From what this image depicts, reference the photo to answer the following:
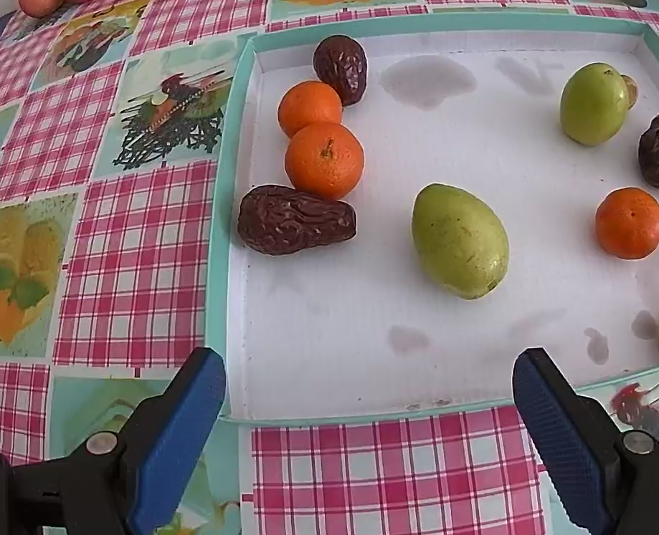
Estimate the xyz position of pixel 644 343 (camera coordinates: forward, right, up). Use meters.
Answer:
(0.173, 0.152, -0.040)

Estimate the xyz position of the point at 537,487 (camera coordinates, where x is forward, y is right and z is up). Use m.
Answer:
(0.158, 0.087, -0.097)

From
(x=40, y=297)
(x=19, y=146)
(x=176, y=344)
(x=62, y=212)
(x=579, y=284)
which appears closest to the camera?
(x=579, y=284)

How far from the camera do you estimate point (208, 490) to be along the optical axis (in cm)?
17.8

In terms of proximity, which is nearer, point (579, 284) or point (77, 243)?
point (579, 284)

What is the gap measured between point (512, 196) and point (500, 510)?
0.155 meters

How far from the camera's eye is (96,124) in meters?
0.292

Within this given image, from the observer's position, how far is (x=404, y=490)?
16.8 centimetres

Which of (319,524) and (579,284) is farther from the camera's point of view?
(579,284)

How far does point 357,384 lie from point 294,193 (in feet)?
0.300

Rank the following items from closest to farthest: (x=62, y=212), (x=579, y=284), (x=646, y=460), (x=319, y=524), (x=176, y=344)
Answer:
(x=646, y=460) → (x=319, y=524) → (x=579, y=284) → (x=176, y=344) → (x=62, y=212)

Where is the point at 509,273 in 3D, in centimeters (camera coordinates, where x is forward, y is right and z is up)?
(19.8, 8.6, -0.4)

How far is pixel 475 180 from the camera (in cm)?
22.1

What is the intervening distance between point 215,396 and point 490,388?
126mm

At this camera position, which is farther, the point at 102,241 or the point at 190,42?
the point at 190,42

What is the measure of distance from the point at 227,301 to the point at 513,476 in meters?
0.150

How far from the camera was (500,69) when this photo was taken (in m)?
0.252

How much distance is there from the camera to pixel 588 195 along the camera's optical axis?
0.681 feet

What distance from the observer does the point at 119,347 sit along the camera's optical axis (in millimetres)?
214

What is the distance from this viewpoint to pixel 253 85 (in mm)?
263

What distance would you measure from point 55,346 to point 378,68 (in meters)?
0.265

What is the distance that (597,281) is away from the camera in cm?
18.9

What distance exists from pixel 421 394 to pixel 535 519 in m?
0.078
